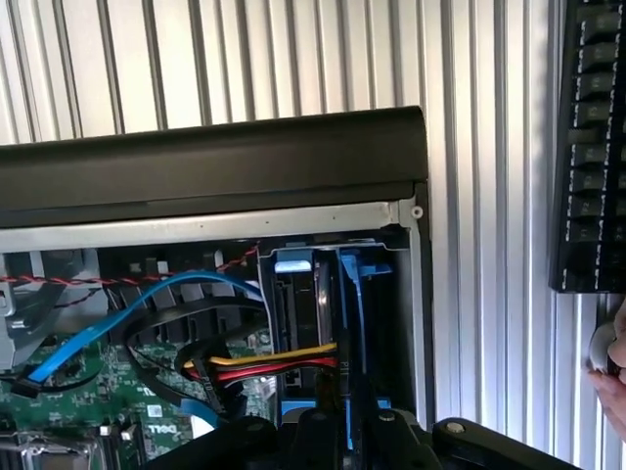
I need to know if point (447, 331) is closer than 150 mm to the camera. no
Point (156, 355): more than 500 mm from the lens or not? no
What's the distance from my viewpoint to point (57, 447), in mm? Number only. 354
Which is further into the scene, point (262, 69) or point (314, 446)? point (262, 69)
What depth would a depth sensor at the camera report for point (581, 201), in mm? Number only. 280
